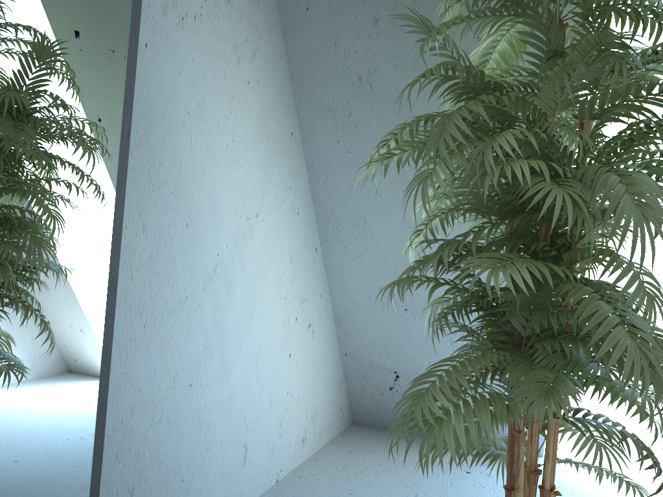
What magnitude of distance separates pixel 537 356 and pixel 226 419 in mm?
1184

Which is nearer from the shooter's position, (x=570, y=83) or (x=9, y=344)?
(x=9, y=344)

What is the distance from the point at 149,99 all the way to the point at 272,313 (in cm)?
109

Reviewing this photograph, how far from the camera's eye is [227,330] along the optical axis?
6.73ft

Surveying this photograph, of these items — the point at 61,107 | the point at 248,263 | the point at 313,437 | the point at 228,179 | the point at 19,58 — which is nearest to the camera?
the point at 19,58

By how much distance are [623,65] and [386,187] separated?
1346mm

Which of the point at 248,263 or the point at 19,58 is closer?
the point at 19,58

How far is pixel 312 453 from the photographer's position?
295cm

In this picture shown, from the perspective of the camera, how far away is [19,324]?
4.07 feet

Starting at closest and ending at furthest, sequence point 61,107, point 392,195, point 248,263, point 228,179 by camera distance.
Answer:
point 61,107, point 228,179, point 248,263, point 392,195

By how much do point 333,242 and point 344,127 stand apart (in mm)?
619

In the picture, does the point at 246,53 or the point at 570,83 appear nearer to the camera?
the point at 570,83

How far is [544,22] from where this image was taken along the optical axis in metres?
1.46

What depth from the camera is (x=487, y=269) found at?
44.8 inches

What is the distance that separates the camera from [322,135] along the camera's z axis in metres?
2.50

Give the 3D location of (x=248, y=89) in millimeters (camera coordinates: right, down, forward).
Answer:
(-300, -574, 2073)

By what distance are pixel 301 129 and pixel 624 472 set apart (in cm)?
247

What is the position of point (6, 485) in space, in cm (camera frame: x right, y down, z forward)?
(-70, 51, 124)

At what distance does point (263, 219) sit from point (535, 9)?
123cm

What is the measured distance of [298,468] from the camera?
2.74 meters

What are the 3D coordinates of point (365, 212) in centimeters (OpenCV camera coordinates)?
(16, -17, 266)

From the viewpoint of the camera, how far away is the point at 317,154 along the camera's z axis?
8.42 feet

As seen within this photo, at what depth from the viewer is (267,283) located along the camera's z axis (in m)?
2.33
